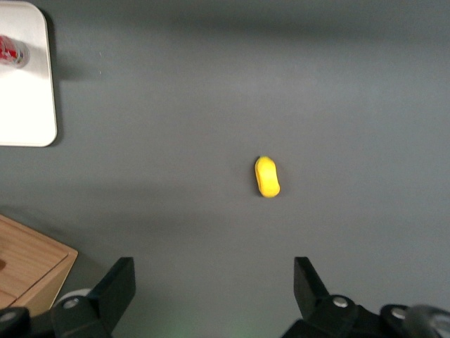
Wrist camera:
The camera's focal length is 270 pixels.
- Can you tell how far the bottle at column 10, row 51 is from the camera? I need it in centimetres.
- Estimated at 48.1 cm.
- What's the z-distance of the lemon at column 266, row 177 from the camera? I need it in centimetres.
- The lemon at column 266, row 177 sits about 54.0 cm away.
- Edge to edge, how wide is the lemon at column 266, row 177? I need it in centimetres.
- Somewhere near 4.2 cm.
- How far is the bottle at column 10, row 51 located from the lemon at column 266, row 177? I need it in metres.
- 0.522 m or so.
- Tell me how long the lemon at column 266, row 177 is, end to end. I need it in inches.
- close to 3.5 in
